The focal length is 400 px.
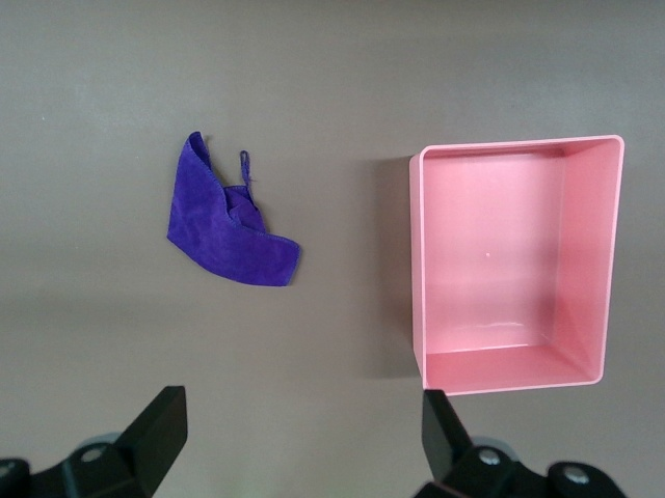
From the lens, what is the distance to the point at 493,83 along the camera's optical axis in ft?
1.768

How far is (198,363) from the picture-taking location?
0.614 m

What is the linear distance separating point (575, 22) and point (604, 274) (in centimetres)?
33.4

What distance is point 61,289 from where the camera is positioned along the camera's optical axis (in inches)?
22.88

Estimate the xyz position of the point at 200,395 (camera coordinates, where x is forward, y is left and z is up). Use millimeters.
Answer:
(625, 211, -227)

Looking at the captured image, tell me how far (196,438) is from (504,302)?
52.8cm

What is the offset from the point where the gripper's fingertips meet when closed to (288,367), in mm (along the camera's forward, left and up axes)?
(456, 61, -121)

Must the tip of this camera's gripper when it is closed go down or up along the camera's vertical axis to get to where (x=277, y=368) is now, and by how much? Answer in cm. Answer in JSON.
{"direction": "down", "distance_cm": 12.3}

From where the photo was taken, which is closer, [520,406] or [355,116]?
[355,116]

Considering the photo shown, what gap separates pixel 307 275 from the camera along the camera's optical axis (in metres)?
0.589

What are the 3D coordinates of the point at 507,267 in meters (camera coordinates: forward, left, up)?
(0.592, -0.255, -0.024)

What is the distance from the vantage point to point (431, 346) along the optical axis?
616mm

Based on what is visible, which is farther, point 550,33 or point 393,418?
point 393,418

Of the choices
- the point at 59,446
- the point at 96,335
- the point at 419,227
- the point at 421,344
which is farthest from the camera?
the point at 59,446

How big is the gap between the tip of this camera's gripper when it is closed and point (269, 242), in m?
0.414

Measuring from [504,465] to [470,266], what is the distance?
0.514 m

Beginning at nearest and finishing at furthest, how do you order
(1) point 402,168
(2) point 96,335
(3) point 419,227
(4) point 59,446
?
(3) point 419,227
(1) point 402,168
(2) point 96,335
(4) point 59,446

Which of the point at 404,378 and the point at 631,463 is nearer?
the point at 404,378

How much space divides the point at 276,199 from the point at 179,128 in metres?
0.161

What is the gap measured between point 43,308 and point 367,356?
487 millimetres

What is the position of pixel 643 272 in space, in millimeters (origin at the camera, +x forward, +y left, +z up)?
(603, -467, -33)

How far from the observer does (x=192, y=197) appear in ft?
1.771

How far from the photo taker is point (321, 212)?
57.0 cm

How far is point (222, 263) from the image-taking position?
0.571m

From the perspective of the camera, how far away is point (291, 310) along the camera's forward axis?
60.0cm

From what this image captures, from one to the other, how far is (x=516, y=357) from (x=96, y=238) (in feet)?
2.079

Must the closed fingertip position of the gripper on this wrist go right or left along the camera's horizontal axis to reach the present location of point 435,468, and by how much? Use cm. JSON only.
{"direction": "right", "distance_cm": 4.3}
